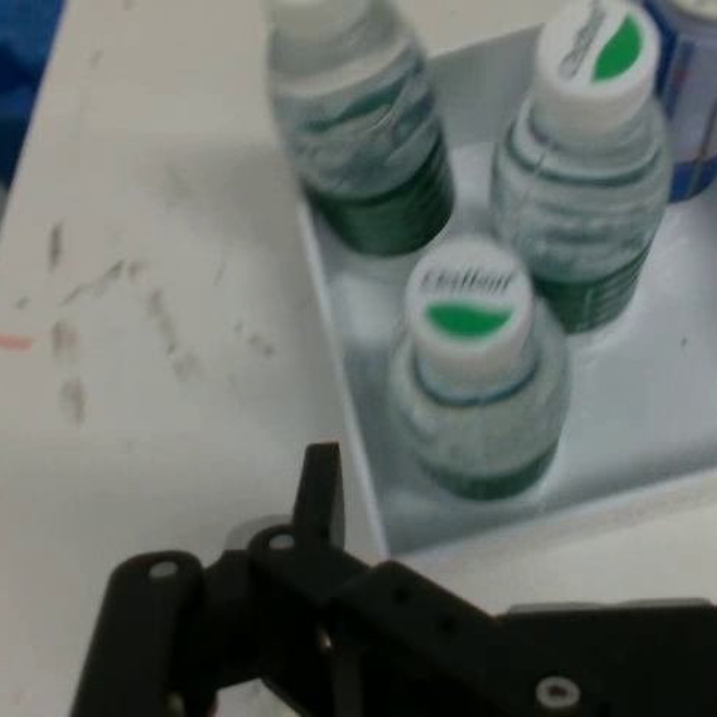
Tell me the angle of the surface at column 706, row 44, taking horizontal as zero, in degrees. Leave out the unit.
86
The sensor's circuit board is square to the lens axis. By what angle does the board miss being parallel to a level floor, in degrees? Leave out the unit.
20
